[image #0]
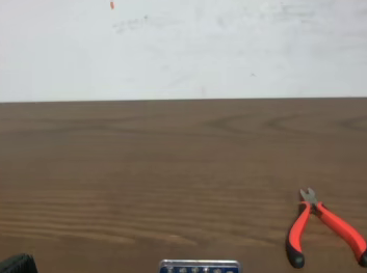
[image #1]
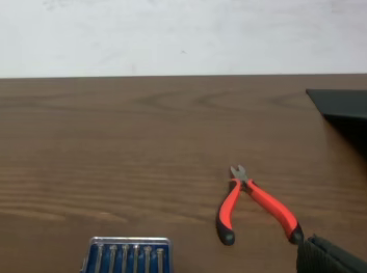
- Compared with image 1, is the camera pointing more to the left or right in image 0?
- left
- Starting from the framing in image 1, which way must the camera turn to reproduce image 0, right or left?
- left
